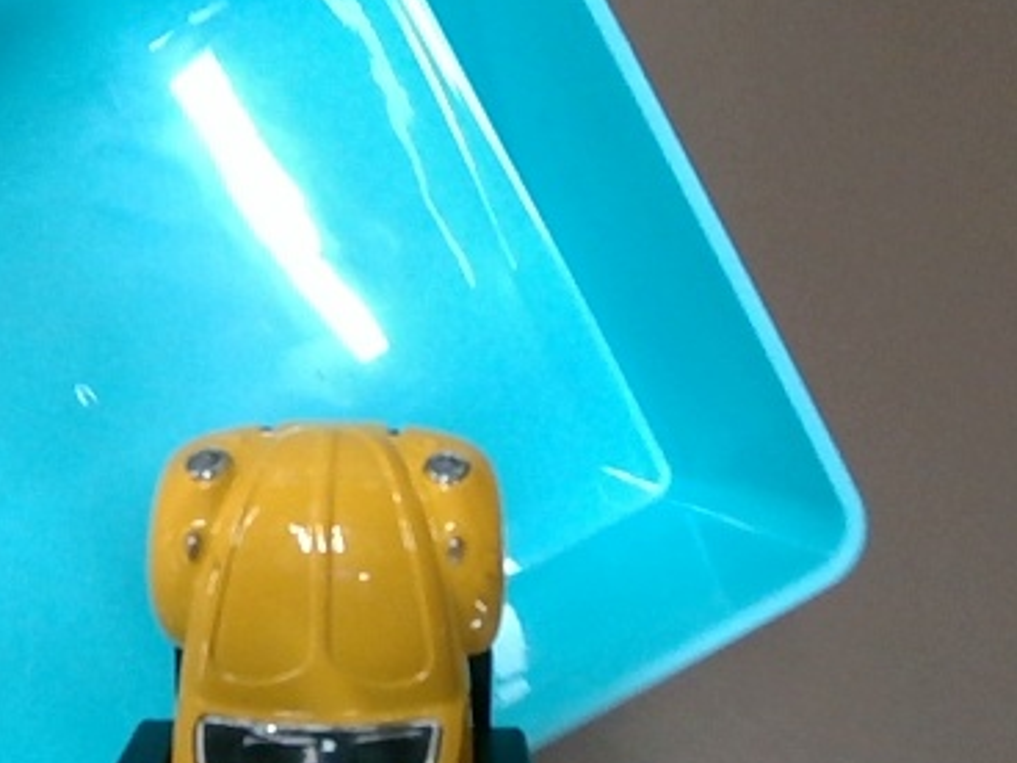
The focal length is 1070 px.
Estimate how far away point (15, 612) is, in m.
0.330
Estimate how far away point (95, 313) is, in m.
0.328
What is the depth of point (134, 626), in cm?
33.1
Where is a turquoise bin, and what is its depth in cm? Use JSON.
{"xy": [89, 103], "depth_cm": 32.6}
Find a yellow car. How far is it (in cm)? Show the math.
Location: (327, 557)
Edge pixels: (175, 746), (473, 746)
Span in the image = 473 - 175 = 298 px
Real span ≈ 3.8 cm
Depth = focal length * real span / span in the image = 1070 * 3.8 / 298 = 13.6 cm
